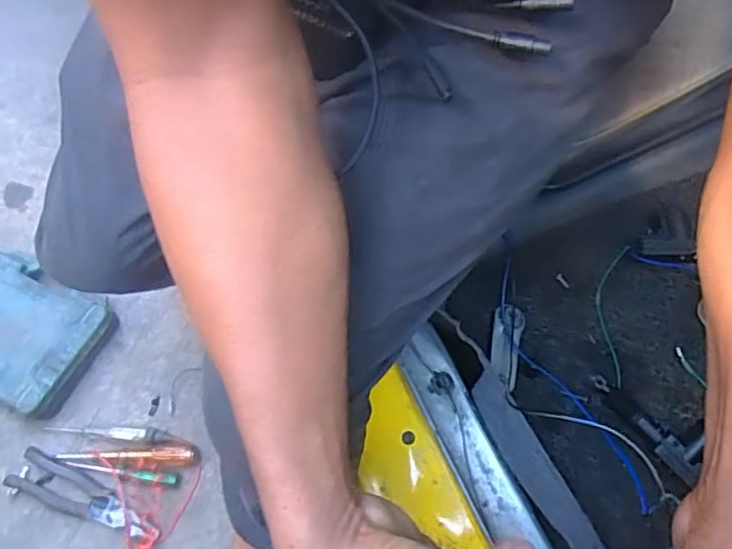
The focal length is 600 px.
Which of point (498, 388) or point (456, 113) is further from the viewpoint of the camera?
point (498, 388)

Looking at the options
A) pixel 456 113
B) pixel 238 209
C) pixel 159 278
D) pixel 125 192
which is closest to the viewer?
pixel 238 209

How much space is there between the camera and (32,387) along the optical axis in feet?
2.735

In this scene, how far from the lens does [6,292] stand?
0.893m

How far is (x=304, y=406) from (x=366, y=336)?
0.073 meters

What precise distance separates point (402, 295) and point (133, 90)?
7.17 inches

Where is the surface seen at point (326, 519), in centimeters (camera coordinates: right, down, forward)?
(-1.8, 12.0, 29.8)

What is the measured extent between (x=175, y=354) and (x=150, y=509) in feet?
0.692

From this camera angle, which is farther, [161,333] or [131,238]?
[161,333]

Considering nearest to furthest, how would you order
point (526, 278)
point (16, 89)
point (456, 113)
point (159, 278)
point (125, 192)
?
point (456, 113), point (125, 192), point (159, 278), point (526, 278), point (16, 89)

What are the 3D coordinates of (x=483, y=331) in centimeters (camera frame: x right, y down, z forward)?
(13.1, 6.2, 65.0)

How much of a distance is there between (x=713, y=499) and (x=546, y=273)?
36.2cm

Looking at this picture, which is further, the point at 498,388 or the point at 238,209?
the point at 498,388

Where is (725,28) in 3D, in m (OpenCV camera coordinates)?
(0.279, -0.190, 0.440)

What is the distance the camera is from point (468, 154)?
1.163ft

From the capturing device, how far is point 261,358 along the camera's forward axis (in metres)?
0.282

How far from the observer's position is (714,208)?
0.334 meters

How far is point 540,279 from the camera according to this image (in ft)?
2.182

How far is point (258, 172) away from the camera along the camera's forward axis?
272 mm

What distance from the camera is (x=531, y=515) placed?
0.488 meters

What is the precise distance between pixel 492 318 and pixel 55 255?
1.407ft

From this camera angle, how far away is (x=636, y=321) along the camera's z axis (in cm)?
62.6

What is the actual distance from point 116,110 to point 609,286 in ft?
1.688
